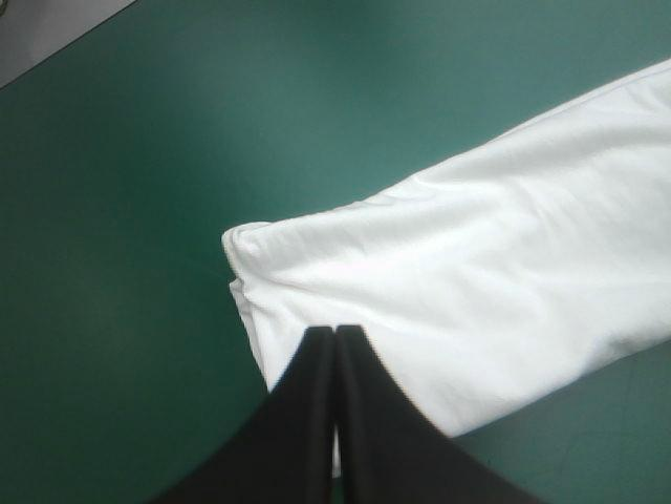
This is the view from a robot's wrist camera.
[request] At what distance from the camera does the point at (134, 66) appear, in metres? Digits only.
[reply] 0.443
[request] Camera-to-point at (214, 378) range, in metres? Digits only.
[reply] 0.346
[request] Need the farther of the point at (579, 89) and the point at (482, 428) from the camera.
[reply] point at (579, 89)
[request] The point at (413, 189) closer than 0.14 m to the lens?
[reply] no
